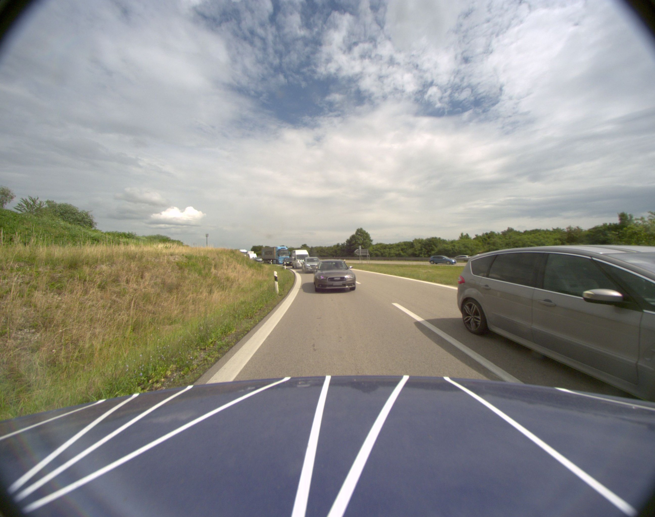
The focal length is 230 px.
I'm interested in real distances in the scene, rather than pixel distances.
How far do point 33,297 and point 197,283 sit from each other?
591cm

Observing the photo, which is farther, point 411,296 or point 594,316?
point 411,296

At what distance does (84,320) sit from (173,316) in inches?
87.1

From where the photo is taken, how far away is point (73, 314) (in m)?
5.56

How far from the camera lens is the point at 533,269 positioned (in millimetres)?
3581

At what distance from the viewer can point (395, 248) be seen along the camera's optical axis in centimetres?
7708

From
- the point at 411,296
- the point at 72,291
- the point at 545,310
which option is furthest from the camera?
the point at 411,296

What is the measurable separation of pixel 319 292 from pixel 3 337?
827cm

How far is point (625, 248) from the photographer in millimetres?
10258

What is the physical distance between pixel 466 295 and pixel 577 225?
66409 mm

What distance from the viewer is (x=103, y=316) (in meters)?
6.16

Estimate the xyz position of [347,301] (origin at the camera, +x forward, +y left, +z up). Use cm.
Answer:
(863, -71, -152)

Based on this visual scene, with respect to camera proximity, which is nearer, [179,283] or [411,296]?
[411,296]

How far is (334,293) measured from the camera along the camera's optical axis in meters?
10.7

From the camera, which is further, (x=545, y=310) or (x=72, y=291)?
(x=72, y=291)

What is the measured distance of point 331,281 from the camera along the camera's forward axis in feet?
32.3

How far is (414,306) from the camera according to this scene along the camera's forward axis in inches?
298

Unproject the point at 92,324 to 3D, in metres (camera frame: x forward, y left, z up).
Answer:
(5.72, 5.88, -1.57)

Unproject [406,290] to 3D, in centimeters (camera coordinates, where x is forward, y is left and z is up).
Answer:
(1107, -376, -140)

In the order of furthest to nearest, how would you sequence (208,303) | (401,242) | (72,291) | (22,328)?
(401,242), (208,303), (72,291), (22,328)

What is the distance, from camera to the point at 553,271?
3.54 meters

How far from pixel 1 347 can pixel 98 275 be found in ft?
12.1

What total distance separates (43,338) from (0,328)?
0.62 meters
